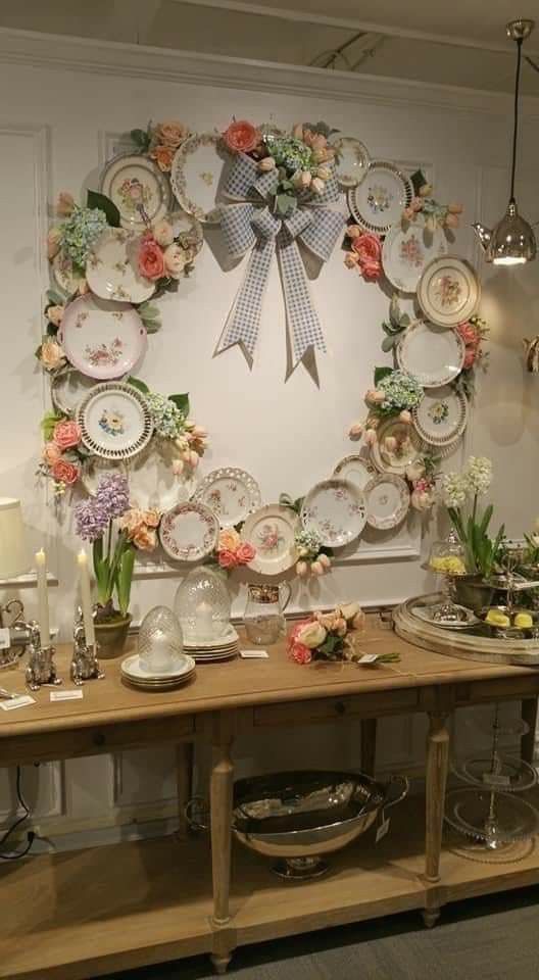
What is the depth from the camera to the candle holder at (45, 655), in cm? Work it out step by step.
Edge pixels: (32, 625), (37, 689)
Real span across the line of sight ≈ 16.8 cm
Span in pixels = √((37 - 32)² + (689 - 625)²) = 64 px
Focal length ≈ 800 px
Distance = focal length · real span / span in pixels = 800 · 16.8 / 64 = 210.0 cm
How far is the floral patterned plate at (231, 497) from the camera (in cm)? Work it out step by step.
Edge pixels: (209, 473), (250, 515)
Real span across the line of sight ≈ 18.8 cm
Span in pixels = √((250 - 209)² + (515 - 473)²) = 59 px
Distance = focal length · real span / span in pixels = 800 · 18.8 / 59 = 254.9 cm
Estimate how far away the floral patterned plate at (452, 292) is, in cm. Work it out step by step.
Edge pixels: (448, 256), (448, 328)
Real span across the line of sight ≈ 24.3 cm
Span in pixels = 328 - 256 = 72 px
Distance = focal length · real span / span in pixels = 800 · 24.3 / 72 = 270.0 cm
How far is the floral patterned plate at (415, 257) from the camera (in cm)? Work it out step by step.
Edge pixels: (412, 224), (412, 294)
Real span across the line of sight ≈ 23.1 cm
Span in pixels = 294 - 224 = 70 px
Distance = focal length · real span / span in pixels = 800 · 23.1 / 70 = 264.0 cm
